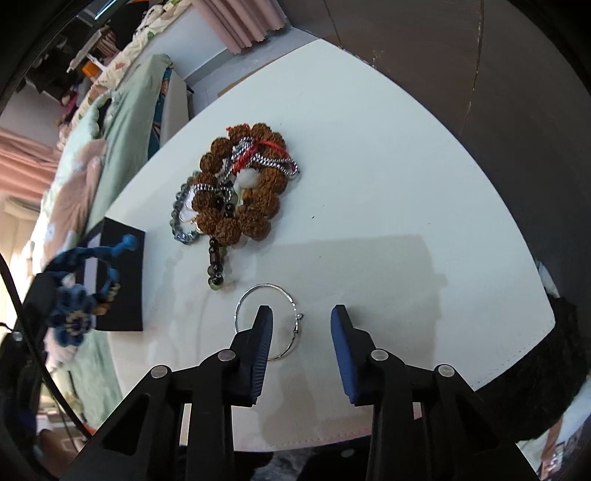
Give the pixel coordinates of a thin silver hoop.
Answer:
(297, 327)

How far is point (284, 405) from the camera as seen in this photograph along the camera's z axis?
0.13 metres

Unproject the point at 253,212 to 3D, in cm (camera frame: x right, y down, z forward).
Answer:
(-3.0, -2.8, 14.8)

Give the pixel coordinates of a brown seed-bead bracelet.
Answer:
(255, 211)

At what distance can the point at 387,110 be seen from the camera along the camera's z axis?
0.462 feet

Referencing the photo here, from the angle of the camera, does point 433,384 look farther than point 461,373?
No

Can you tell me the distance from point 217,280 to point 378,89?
0.20 m

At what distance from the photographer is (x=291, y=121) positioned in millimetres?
174

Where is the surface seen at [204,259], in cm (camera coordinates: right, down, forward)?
(-7.9, 0.4, 18.0)

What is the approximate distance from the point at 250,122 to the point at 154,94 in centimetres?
91.4

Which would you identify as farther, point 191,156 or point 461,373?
point 191,156

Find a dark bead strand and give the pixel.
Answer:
(216, 263)

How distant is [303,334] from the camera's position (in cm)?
13.6

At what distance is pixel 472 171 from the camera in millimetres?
109

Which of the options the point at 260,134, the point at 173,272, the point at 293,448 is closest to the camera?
the point at 293,448

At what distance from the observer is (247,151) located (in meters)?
0.15

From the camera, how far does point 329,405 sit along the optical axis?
4.64 inches

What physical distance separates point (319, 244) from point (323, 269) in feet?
0.05

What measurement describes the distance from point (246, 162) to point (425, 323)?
161 millimetres

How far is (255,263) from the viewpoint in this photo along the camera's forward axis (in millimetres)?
159
